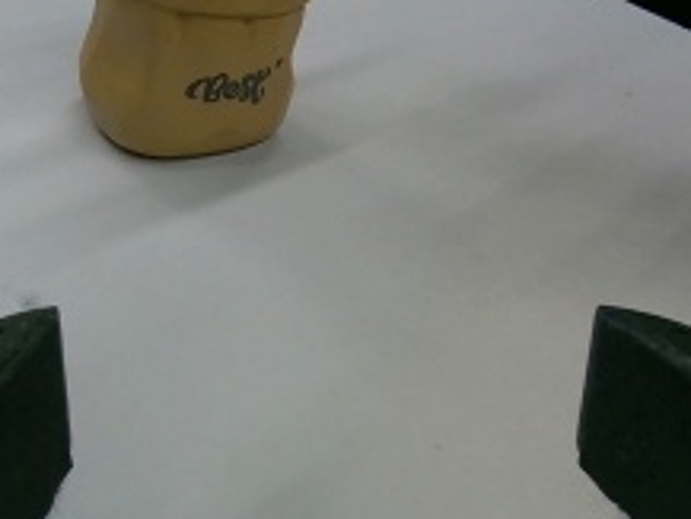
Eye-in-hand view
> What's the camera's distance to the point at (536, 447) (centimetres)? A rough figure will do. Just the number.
21
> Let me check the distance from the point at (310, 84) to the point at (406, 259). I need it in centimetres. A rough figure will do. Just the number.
13
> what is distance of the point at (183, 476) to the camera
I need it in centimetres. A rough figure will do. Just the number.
17
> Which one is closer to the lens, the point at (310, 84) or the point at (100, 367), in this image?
point at (100, 367)
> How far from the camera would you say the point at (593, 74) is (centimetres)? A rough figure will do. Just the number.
44
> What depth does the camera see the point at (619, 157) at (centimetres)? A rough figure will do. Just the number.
36
